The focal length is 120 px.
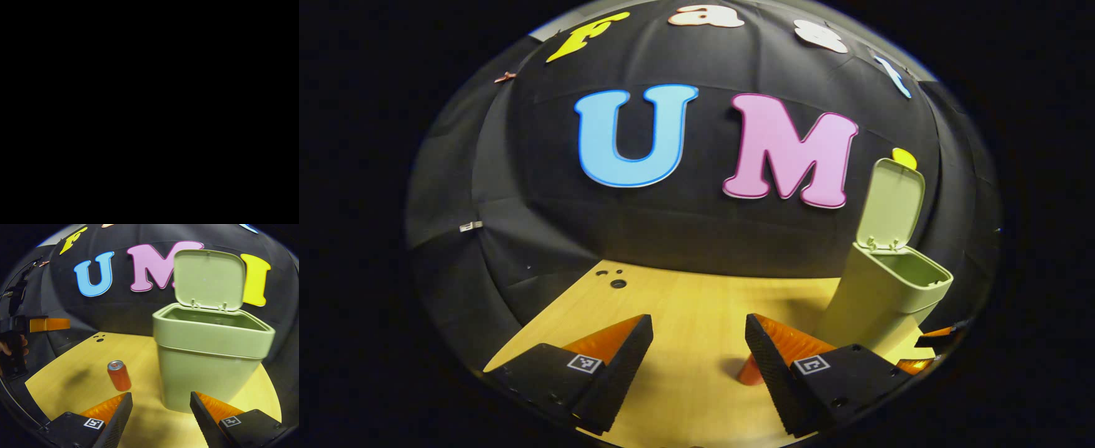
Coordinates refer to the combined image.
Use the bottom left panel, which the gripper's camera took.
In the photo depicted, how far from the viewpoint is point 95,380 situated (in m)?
0.427

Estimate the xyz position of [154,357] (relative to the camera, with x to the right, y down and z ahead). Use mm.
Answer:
(23, 117, 562)

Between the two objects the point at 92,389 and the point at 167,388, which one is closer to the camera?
the point at 167,388

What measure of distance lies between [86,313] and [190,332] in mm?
851

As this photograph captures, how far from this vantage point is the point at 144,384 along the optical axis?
397 millimetres

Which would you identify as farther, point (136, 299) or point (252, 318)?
point (136, 299)

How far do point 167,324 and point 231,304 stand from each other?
0.768 feet

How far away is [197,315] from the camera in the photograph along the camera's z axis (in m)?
0.310

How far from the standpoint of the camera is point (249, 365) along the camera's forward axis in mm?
127

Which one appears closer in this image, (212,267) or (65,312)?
(212,267)

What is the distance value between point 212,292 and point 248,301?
30.0 cm

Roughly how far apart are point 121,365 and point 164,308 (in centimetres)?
22.4

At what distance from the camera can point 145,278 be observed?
1.618 feet

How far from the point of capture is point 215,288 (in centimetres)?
25.3

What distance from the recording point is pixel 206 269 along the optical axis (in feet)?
0.769

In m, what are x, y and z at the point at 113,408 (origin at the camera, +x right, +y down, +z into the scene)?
(-0.037, 0.081, 0.091)

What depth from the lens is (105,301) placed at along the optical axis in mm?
654
